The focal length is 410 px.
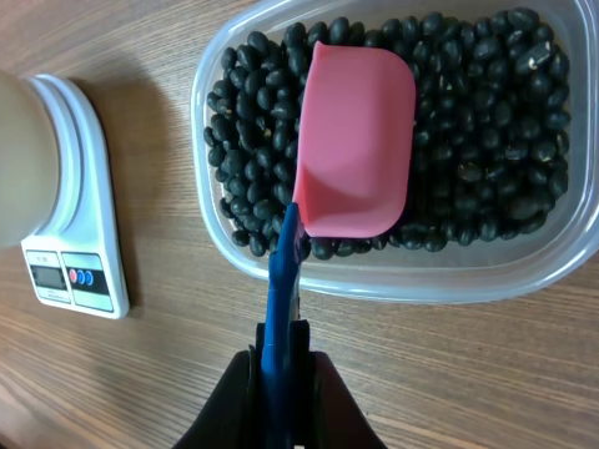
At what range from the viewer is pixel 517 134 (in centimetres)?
15.8

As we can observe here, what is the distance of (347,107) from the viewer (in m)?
0.135

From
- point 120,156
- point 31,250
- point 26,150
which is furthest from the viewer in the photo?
point 31,250

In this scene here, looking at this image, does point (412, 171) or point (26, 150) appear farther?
point (26, 150)

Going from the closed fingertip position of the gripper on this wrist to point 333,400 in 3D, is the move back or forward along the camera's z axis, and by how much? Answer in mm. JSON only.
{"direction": "back", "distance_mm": 25}

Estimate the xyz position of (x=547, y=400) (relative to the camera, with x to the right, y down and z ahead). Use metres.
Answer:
(0.116, 0.083, 0.193)

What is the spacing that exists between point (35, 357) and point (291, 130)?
49.8 centimetres

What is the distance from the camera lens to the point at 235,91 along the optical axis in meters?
0.176

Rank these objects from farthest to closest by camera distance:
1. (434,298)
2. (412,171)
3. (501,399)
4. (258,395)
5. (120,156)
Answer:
(120,156) > (501,399) > (412,171) > (434,298) > (258,395)

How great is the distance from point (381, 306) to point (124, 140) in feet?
0.810

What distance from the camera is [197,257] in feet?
1.000

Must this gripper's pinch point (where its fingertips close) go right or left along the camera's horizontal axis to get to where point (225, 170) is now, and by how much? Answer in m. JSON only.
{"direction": "left", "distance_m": 0.030}

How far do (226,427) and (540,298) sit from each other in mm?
176

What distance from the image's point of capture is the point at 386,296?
15.3cm

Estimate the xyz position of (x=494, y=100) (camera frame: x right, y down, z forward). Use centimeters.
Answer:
(7.7, -4.9, 16.2)

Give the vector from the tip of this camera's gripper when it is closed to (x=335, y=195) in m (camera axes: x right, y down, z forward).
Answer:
(0.016, -0.044, 0.041)

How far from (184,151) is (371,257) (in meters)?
0.179

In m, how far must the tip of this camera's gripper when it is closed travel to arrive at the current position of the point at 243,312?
0.198

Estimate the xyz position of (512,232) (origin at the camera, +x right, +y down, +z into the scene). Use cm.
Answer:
(8.2, 0.3, 15.8)

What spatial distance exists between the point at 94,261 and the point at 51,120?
0.394 ft

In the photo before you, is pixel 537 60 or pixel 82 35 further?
pixel 82 35

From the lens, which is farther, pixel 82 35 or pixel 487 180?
pixel 82 35

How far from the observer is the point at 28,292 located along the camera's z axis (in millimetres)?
471

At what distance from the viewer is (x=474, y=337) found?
0.677ft

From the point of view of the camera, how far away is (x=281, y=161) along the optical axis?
0.556 ft

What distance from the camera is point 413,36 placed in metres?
0.162
